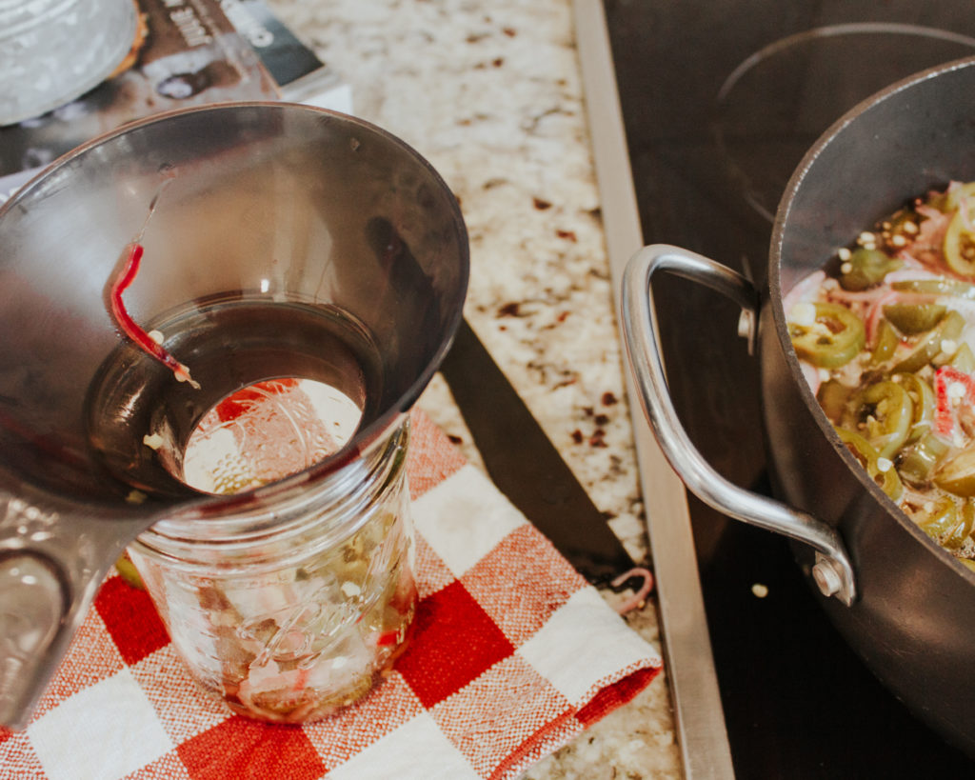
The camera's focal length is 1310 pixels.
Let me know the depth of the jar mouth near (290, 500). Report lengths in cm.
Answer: around 34.4cm
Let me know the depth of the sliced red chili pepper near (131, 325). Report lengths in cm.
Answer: around 38.5cm
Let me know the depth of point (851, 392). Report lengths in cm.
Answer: around 50.5cm
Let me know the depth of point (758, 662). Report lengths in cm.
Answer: around 46.7cm
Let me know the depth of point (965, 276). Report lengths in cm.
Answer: around 54.7cm
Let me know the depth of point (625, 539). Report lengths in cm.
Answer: around 50.7cm
